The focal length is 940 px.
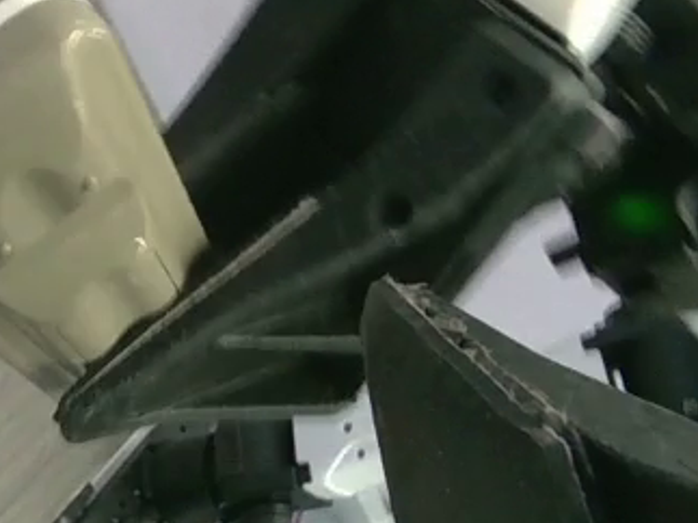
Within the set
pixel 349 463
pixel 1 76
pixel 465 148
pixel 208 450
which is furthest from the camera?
pixel 208 450

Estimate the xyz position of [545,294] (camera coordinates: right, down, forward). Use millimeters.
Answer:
(172, 28, 910)

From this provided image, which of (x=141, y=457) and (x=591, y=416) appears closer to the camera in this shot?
(x=591, y=416)

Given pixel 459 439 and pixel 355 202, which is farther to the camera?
pixel 355 202

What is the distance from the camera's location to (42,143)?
14.1 centimetres

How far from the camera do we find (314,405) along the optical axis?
0.24 metres

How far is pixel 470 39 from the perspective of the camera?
196mm

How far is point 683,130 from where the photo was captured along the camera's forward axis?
0.28 metres

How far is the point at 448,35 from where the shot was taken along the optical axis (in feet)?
0.68

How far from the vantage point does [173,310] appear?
0.19 metres

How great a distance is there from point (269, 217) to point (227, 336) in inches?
1.88

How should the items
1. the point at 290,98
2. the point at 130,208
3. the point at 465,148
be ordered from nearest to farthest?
1. the point at 130,208
2. the point at 465,148
3. the point at 290,98

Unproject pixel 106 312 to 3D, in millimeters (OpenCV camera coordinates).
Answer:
(-48, 10, 180)

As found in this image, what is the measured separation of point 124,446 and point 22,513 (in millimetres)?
115

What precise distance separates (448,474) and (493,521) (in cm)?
1.3

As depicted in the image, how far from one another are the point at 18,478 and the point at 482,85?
0.51 m

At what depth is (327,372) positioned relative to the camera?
0.768 feet

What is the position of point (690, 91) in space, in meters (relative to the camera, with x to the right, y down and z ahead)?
(0.088, -0.046, 0.267)

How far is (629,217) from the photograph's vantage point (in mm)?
322

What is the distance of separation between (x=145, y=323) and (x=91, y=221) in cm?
3.7

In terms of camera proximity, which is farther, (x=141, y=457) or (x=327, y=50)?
(x=141, y=457)

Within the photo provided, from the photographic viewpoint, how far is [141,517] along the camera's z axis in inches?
26.80

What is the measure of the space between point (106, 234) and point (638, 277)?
0.701 ft
